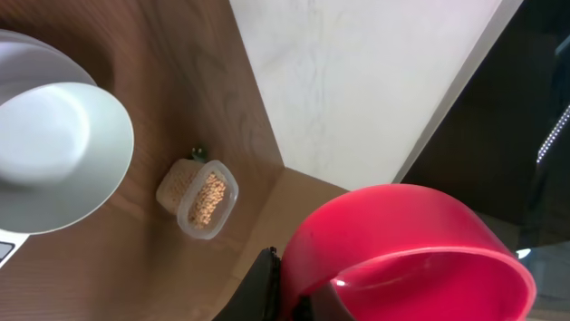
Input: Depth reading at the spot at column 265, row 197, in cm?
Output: Somewhere near 101.7 cm.
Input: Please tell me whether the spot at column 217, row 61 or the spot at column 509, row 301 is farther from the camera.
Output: I think the spot at column 217, row 61.
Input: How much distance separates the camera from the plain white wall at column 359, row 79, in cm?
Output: Depth: 50.3 cm.
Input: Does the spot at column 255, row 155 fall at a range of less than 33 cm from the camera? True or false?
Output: false
